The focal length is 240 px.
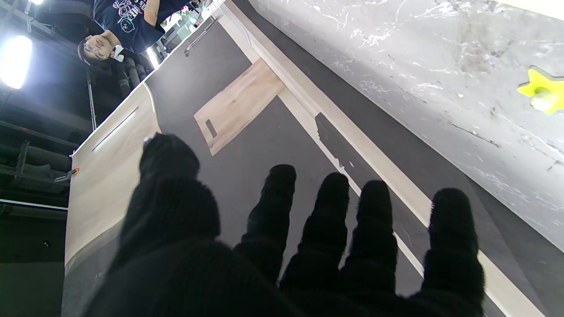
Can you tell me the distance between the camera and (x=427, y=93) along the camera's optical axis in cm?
29.1

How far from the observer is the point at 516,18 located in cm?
14.8

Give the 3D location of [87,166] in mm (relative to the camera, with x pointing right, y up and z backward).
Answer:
(-738, -40, -893)

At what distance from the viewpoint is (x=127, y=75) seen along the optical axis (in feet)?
7.90

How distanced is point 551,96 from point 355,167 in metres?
0.35

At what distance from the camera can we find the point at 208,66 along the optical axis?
86.9cm

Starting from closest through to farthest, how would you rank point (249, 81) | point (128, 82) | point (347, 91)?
point (347, 91), point (249, 81), point (128, 82)

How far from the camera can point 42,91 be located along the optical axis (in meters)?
1.74

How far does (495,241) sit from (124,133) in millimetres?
1071

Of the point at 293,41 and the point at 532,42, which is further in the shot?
the point at 293,41

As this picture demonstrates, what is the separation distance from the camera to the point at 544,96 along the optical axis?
0.17 m

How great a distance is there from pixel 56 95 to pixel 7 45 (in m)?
0.39

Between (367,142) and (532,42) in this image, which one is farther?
(367,142)

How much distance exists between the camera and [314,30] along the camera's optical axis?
43.7cm

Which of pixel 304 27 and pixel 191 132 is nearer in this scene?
pixel 304 27

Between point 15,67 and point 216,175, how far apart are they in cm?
181.4

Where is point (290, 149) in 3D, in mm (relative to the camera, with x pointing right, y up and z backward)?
(16, 16, -614)

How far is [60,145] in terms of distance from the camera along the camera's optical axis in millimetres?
1631

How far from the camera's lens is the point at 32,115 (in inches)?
63.59

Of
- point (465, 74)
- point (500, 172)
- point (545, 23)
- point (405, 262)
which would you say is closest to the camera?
point (545, 23)

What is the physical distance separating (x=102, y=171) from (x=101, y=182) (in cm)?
4.8

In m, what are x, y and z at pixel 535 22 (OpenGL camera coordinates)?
(0.151, 0.080, -0.140)

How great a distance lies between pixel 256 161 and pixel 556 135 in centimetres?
54.0
